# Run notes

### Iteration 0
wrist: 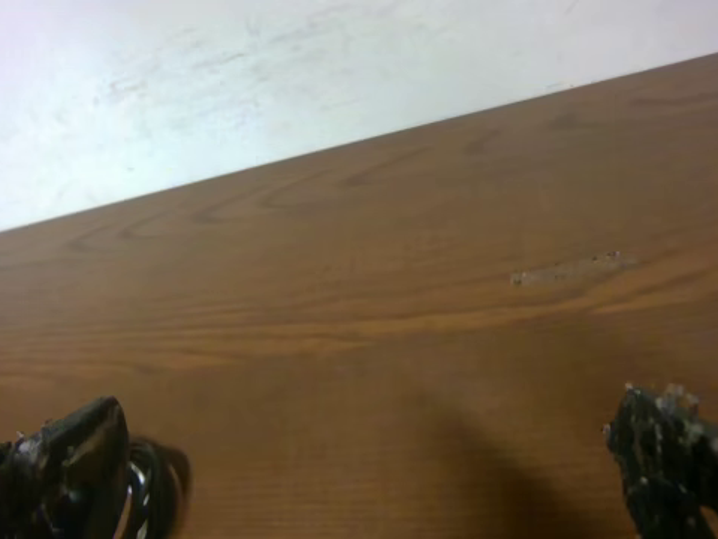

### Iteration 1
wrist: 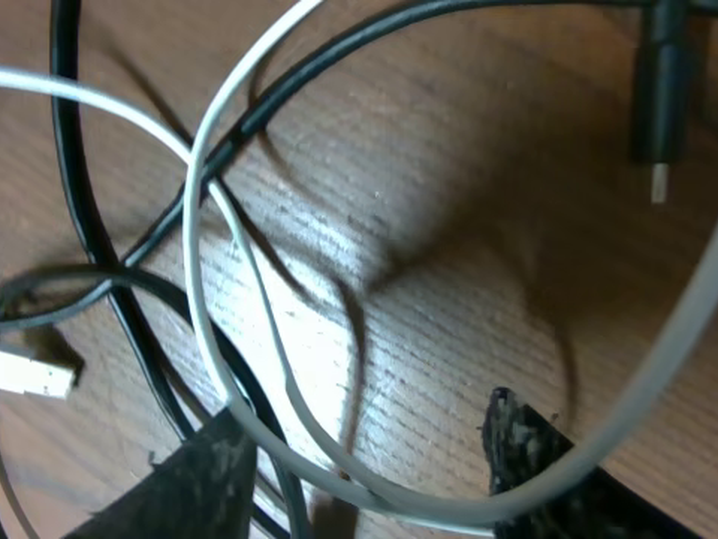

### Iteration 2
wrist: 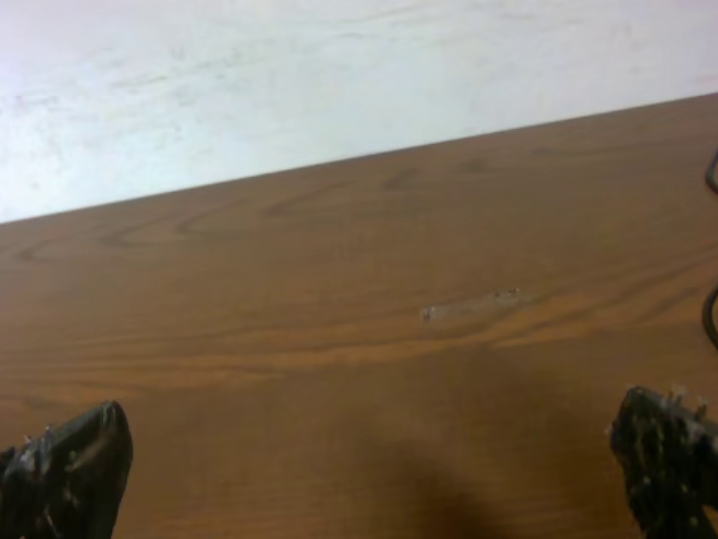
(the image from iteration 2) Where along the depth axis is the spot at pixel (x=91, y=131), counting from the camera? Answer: About 23.3 inches
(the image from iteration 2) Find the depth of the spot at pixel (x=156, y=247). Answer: About 20.7 inches
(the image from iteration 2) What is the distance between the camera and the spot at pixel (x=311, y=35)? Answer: About 20.9 inches
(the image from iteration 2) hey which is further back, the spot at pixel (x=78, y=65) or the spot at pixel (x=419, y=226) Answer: The spot at pixel (x=78, y=65)
